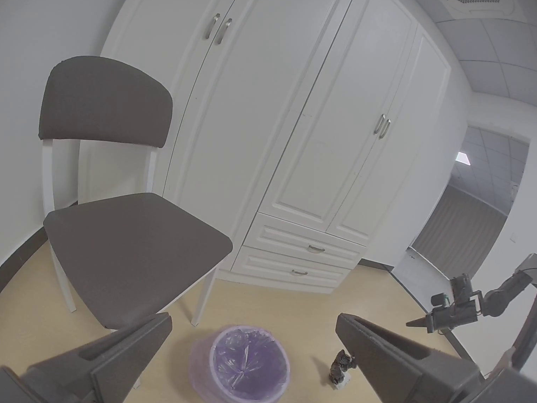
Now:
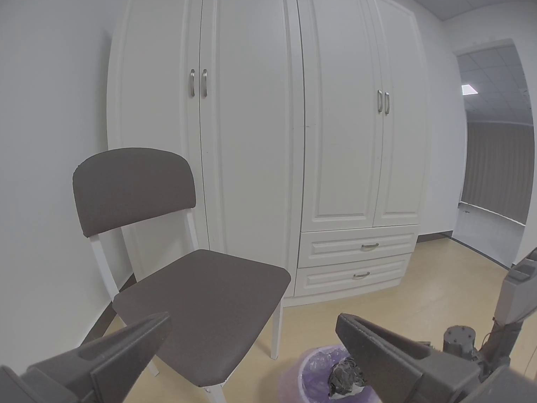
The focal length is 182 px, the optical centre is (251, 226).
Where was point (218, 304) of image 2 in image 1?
[151, 249]
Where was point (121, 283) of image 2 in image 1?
[62, 206]
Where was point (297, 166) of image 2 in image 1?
[278, 147]
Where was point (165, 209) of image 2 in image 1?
[131, 137]
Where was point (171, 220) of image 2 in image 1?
[134, 154]
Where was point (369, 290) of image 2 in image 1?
[302, 289]
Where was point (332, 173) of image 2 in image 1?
[307, 168]
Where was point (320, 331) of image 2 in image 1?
[244, 310]
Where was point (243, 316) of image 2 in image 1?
[172, 268]
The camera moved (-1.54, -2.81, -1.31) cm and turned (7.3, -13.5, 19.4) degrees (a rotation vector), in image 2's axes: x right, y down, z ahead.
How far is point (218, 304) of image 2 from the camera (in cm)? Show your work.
In image 1: (151, 249)
Lens distortion: too large to triangulate
Estimated depth ≈ 39.2 cm
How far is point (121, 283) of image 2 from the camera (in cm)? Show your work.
In image 1: (62, 206)
Lens distortion: too large to triangulate
Estimated depth ≈ 92.7 cm
